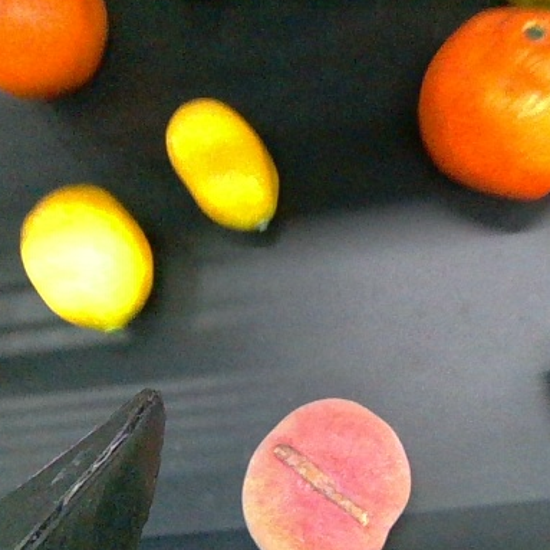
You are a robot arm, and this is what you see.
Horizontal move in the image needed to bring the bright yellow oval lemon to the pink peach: right.
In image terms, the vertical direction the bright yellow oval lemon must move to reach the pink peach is down.
